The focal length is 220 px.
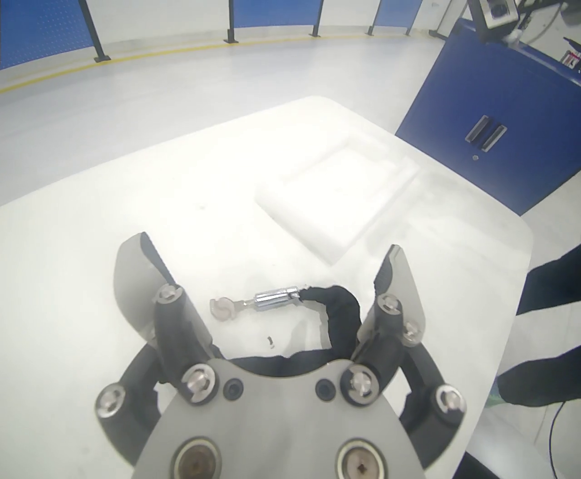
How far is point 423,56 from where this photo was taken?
3.593 m

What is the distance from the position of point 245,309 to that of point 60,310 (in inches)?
7.83

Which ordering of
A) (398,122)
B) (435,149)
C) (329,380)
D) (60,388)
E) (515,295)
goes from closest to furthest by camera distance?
1. (329,380)
2. (60,388)
3. (515,295)
4. (435,149)
5. (398,122)

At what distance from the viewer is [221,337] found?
0.224 metres

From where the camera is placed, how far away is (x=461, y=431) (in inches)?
7.51

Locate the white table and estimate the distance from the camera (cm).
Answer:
(91,236), 26.9 cm

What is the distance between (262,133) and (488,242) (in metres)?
0.462

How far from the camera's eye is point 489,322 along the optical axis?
0.265 metres

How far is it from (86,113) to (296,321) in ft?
7.195

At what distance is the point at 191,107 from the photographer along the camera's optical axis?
5.541 ft

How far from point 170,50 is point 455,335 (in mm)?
3329

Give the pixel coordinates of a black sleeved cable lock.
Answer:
[338, 315]

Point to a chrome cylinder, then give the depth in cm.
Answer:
[272,300], 24.4 cm

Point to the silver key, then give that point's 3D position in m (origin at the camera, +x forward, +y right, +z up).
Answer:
[222, 310], at (0.238, -0.066, -0.078)

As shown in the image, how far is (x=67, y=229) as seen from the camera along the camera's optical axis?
0.882ft

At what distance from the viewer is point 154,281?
0.272 ft

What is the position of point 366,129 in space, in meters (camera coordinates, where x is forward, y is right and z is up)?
(0.514, 0.204, 0.264)

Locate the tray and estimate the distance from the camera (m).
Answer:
(340, 191), 0.363 m

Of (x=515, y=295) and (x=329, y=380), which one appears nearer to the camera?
(x=329, y=380)

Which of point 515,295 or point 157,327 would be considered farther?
point 515,295

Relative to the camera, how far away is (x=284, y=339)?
0.751ft

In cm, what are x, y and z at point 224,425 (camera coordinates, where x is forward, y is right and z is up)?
(5.0, -1.4, -4.5)
